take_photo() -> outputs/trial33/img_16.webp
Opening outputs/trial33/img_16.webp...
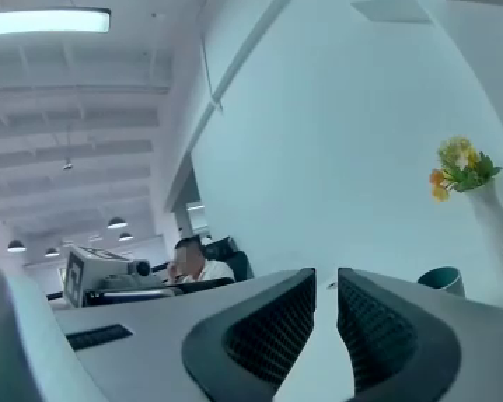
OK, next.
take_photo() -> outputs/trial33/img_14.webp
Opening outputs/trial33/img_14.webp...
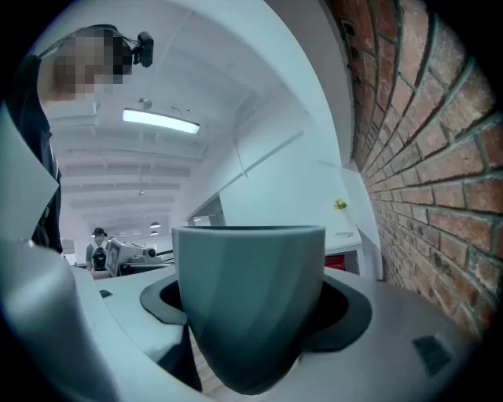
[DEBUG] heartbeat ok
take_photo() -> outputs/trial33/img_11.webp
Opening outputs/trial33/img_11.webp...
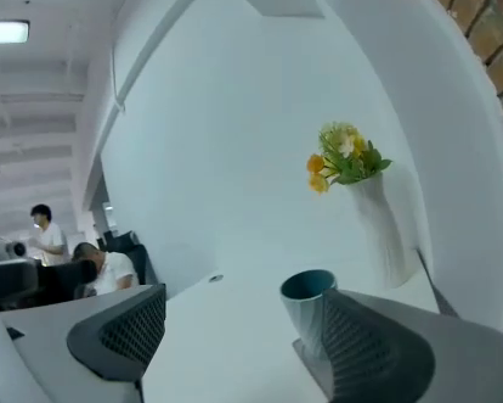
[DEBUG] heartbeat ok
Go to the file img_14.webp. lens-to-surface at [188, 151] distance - 114 in
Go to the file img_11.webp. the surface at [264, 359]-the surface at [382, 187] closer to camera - The surface at [264, 359]
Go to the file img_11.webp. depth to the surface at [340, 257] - 17 in
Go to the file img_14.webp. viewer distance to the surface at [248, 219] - 89 in
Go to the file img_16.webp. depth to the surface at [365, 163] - 25 in
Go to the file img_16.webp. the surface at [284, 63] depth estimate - 35 in
